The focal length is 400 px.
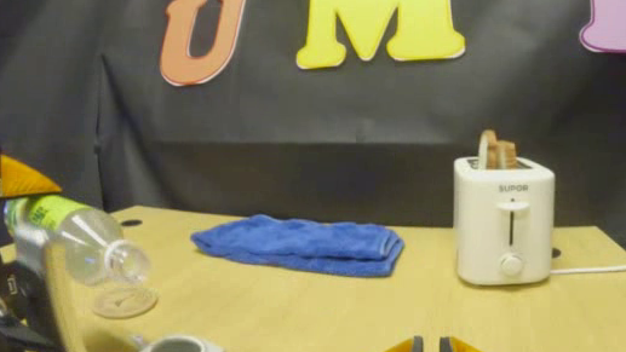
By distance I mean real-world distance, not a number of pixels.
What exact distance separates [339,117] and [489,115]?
11.25 inches

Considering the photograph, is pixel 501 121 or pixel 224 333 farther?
pixel 501 121

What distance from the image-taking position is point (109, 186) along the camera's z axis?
1103 millimetres

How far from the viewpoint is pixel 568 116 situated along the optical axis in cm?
52.8

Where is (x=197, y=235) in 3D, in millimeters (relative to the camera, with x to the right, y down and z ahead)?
(-210, 115, 658)

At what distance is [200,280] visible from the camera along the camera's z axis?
534mm

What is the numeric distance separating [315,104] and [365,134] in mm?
130

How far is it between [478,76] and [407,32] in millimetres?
169

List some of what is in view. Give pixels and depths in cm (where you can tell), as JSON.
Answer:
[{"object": "water bottle", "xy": [76, 235]}, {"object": "white toaster", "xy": [504, 220], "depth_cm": 40.7}, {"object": "folded blue cloth", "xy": [300, 246], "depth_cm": 60.4}]

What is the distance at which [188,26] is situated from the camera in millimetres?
935

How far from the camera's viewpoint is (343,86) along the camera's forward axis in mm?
731

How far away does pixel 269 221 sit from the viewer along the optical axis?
74.7 centimetres

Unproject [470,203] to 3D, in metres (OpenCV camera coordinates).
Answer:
(0.188, 0.039, 0.433)

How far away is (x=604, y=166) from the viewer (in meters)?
0.516

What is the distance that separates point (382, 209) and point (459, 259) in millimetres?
276

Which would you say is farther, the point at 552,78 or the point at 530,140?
the point at 530,140

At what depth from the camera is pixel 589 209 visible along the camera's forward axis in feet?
1.816
